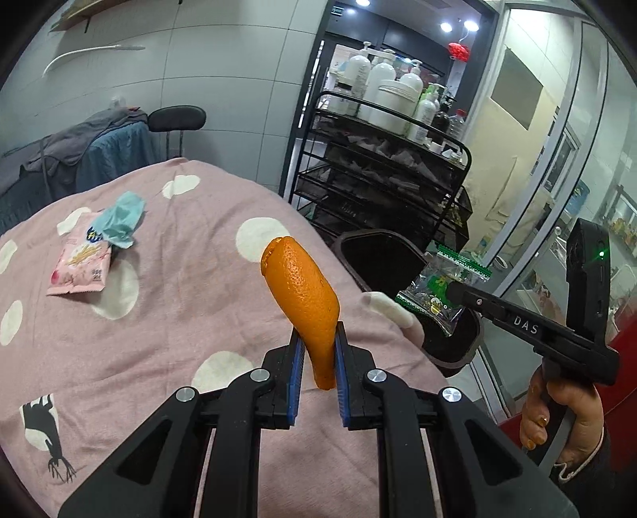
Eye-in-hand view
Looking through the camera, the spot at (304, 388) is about 16.7 centimetres away.
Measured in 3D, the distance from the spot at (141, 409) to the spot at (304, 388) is 13.6 centimetres.
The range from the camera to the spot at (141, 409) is 12.9 centimetres.
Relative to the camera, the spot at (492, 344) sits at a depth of 102.8 centimetres.
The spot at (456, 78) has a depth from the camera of 284.5 centimetres.
